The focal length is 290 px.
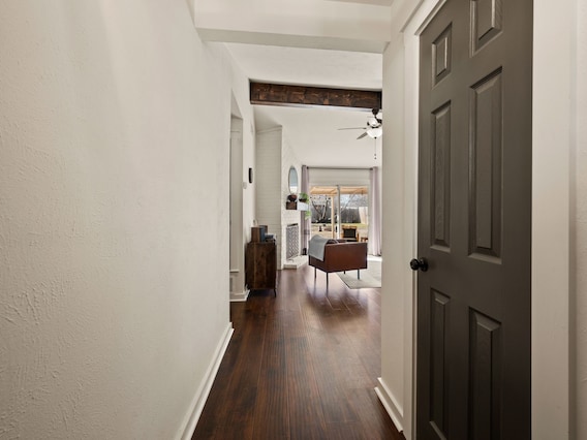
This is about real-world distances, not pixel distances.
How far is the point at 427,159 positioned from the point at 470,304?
652 millimetres

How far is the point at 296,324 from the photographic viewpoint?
2933 millimetres

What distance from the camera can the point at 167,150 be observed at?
50.2 inches

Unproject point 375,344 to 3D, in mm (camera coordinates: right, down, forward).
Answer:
(729, 1097, 2492)

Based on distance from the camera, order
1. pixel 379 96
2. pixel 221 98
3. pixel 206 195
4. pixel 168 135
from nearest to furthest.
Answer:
pixel 168 135 → pixel 206 195 → pixel 221 98 → pixel 379 96

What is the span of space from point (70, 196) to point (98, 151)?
0.16 m

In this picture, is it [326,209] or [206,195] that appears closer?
[206,195]

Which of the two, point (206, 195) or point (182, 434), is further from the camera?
point (206, 195)

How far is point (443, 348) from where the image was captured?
116 cm

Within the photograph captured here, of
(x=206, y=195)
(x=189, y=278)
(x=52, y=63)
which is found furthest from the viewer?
(x=206, y=195)

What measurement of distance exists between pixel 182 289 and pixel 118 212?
27.7 inches

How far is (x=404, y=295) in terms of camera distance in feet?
4.94

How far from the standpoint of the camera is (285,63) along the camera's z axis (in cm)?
321

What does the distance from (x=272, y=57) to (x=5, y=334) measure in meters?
3.21

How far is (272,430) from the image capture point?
4.99ft

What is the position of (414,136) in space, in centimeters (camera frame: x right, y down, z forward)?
(60, -41, 139)

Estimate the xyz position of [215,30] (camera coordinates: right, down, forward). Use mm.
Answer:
(-450, -1105, 1696)

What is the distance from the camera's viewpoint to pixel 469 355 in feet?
3.28

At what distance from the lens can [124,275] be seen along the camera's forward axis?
914mm

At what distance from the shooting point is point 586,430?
1.98 feet

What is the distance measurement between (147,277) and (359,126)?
16.8 ft

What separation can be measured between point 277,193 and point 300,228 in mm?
2321

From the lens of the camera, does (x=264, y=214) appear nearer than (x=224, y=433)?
No
